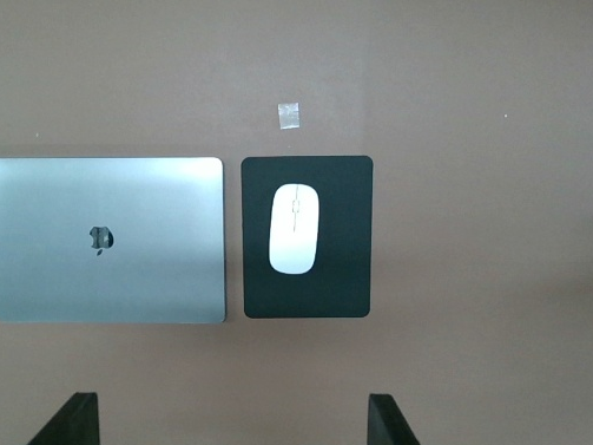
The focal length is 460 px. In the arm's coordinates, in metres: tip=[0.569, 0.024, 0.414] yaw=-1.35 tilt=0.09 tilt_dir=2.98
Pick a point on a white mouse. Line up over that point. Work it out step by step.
White mouse: at (295, 220)
Where the gripper would land: (265, 225)
Gap right in the image ~ 0.037 m
Gap up in the image ~ 0.006 m
Image right, in the arm's axes = (cos(yaw), sin(yaw)) = (cos(-1.35), sin(-1.35)) = (0.219, -0.976)
Image up, in the arm's axes = (-sin(yaw), cos(yaw)) = (0.976, 0.219)
Move = gap right * image right + gap up * image up = 0.037 * (0.219, -0.976) + 0.006 * (0.976, 0.219) = (0.014, -0.035) m
Goal = tip + move = (0.569, 0.024) + (0.014, -0.035) = (0.583, -0.011) m
Length of the move = sqrt(0.014**2 + (-0.035)**2) = 0.038 m
Lined up before moving (within 0.02 m)? 0.038 >= 0.02, so no
